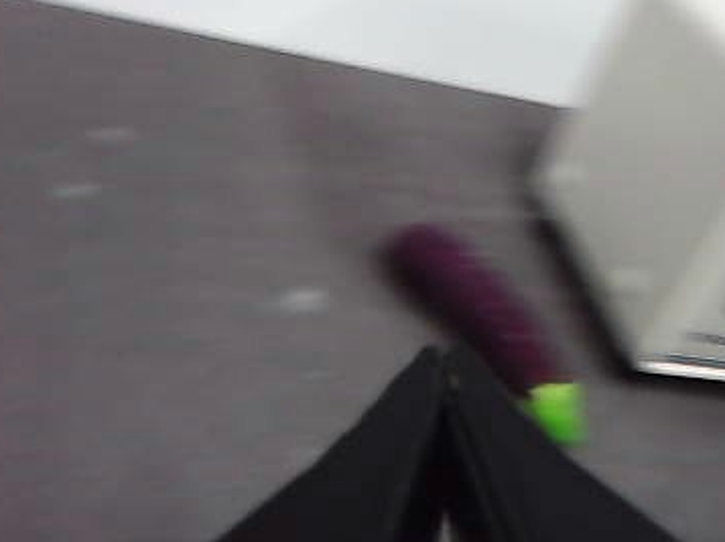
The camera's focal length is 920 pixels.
How far does the hand need to go straight ahead to be even with the eggplant, in centimeters? Reply in plain English.
34.9 cm.
Left or right of the claw is the eggplant? Reply in plain English.
right
